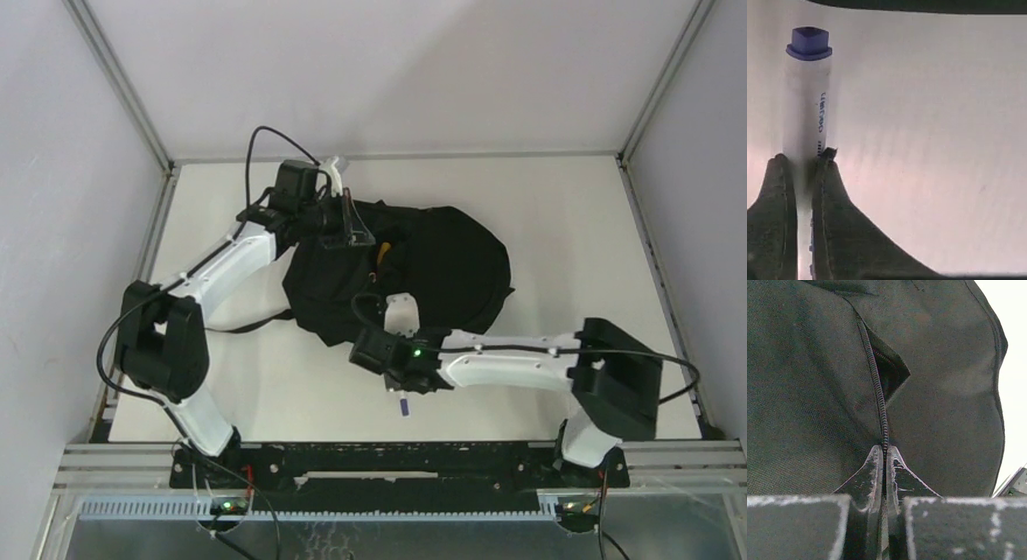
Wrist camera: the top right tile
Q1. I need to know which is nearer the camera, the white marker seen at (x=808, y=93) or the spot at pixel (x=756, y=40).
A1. the white marker seen at (x=808, y=93)

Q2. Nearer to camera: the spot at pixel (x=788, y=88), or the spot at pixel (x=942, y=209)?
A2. the spot at pixel (x=788, y=88)

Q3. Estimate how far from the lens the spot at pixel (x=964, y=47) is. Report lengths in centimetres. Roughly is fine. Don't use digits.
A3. seventeen centimetres

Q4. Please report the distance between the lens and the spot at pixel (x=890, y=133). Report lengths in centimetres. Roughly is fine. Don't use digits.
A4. eighteen centimetres

